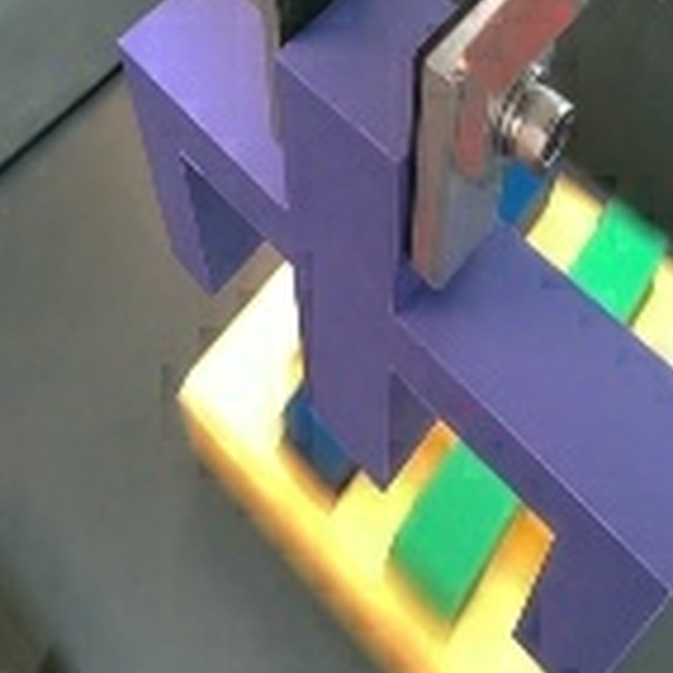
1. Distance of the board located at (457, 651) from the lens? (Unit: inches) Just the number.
13.4
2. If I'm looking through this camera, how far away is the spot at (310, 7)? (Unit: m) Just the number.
0.141
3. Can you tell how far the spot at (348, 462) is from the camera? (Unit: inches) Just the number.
14.2
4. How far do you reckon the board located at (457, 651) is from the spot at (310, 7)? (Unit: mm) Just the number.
261
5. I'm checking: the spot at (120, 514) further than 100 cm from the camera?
no
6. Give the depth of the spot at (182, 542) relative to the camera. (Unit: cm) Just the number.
42.1
